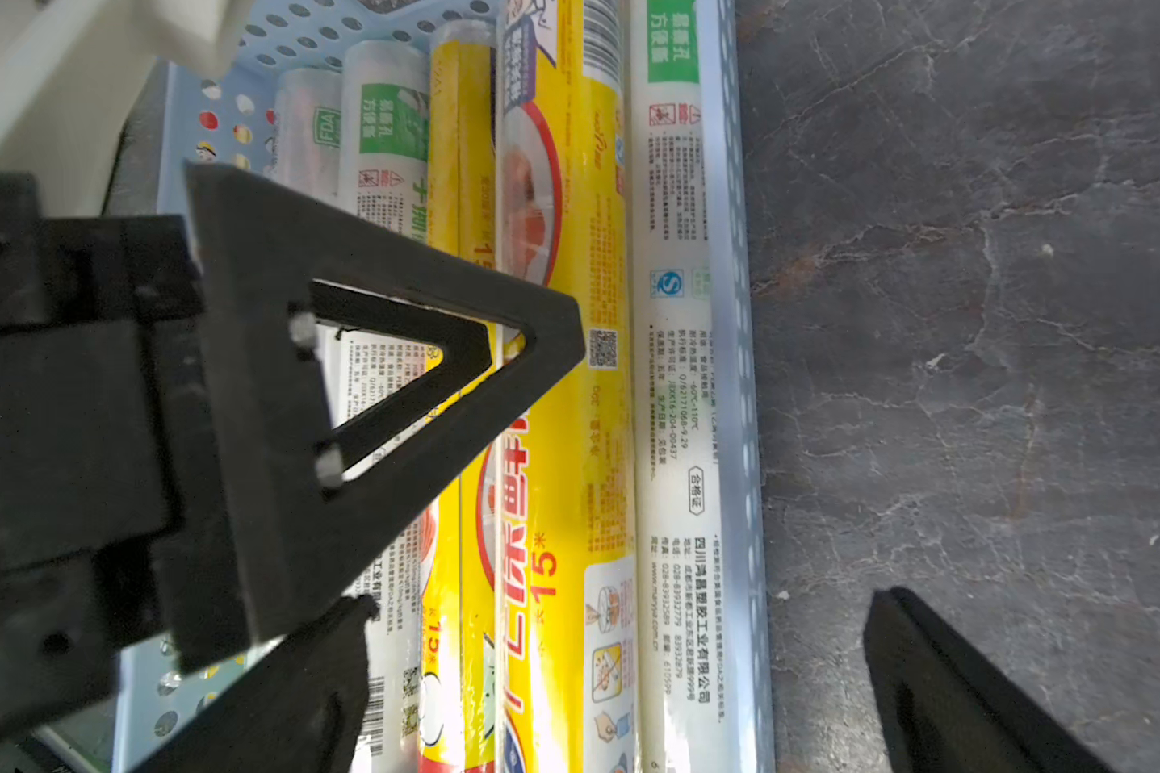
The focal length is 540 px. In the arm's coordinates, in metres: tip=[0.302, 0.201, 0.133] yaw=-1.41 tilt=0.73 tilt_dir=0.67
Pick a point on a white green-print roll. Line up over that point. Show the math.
White green-print roll: at (675, 295)
Going straight down, the gripper lands at: (720, 548)
Error right in the image ~ -0.011 m
Error up in the image ~ 0.074 m
Image right, in the arm's axes = (cos(yaw), sin(yaw)) = (cos(-1.41), sin(-1.41)) = (0.160, -0.987)
Image up, in the arm's axes = (-sin(yaw), cos(yaw)) = (0.987, 0.160)
Move = error right * image right + error up * image up = -0.011 * (0.160, -0.987) + 0.074 * (0.987, 0.160) = (0.071, 0.023) m
Target = tip + move = (0.302, 0.201) + (0.071, 0.023) = (0.373, 0.224) m
Length of the move = sqrt(0.071**2 + 0.023**2) = 0.075 m
Lined up already (within 0.02 m)? 0.075 >= 0.02, so no
